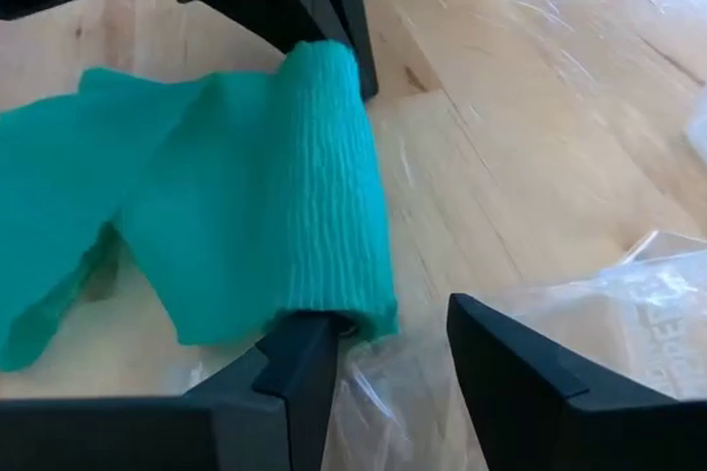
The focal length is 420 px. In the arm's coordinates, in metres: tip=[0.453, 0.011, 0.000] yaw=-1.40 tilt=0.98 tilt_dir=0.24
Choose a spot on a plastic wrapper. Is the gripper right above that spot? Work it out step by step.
Plastic wrapper: at (612, 326)
Spot straight below the gripper: (397, 308)
Offset right in the image ≈ 0.055 m
Offset up in the image ≈ -0.002 m
Image right, in the arm's axes = (cos(yaw), sin(yaw)) = (cos(-1.40), sin(-1.40)) = (0.170, -0.985)
Image up, in the arm's axes = (-sin(yaw), cos(yaw)) = (0.985, 0.170)
Move = offset right × image right + offset up × image up = 0.055 × (0.170, -0.985) + (-0.002) × (0.985, 0.170) = (0.007, -0.055) m
Goal = tip + move = (0.453, 0.011) + (0.007, -0.055) = (0.460, -0.044) m
Distance to move = √(0.007² + (-0.055)²) = 0.055 m
Lined up (within 0.02 m)? 0.055 ≥ 0.02, so no
